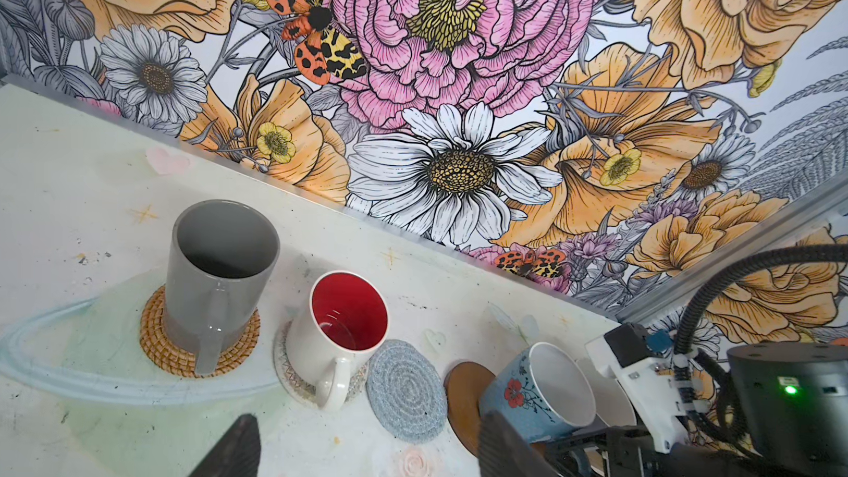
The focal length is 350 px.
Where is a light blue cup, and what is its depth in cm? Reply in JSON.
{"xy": [534, 399], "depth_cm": 34.4}
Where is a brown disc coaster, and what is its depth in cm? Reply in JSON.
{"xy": [464, 399], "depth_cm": 42.7}
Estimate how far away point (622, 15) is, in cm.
42.6
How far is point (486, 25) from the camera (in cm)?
43.1
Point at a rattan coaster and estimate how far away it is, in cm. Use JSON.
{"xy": [159, 344], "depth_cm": 31.6}
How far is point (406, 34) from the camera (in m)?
0.436
